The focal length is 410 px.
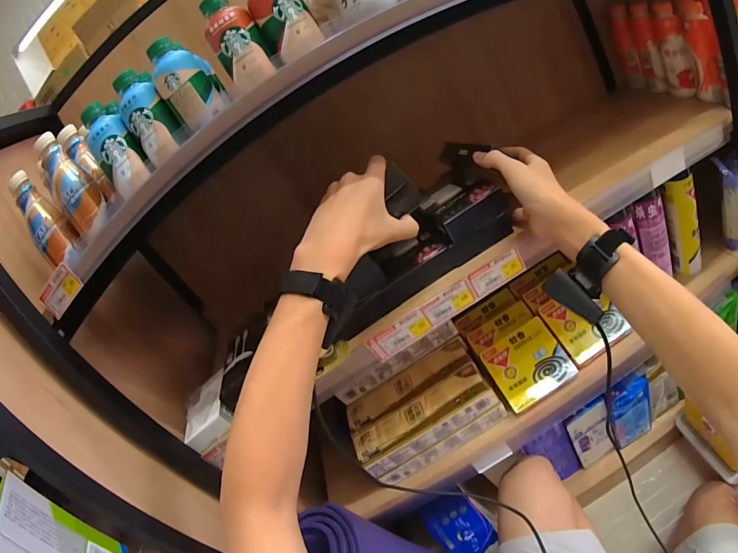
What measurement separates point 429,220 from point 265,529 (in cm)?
42.8

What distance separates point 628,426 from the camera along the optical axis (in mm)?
719

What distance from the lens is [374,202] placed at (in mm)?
436

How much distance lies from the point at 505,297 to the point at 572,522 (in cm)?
47.2

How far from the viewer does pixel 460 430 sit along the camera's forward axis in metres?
0.664

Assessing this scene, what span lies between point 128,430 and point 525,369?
69.1cm

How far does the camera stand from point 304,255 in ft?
1.307

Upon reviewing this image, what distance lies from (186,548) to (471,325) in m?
0.676

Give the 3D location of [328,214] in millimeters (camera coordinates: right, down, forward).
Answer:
(-43, -64, 418)

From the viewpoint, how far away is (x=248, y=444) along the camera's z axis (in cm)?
30.6

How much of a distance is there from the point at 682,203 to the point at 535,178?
40.1 cm

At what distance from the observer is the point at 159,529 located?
462 mm

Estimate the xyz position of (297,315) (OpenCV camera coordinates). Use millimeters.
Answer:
(-65, 34, 366)

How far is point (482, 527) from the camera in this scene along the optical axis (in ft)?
2.230

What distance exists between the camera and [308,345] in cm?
36.2

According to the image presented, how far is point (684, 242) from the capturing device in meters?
0.606

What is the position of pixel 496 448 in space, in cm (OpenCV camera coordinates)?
(21.6, 30.2, 64.8)
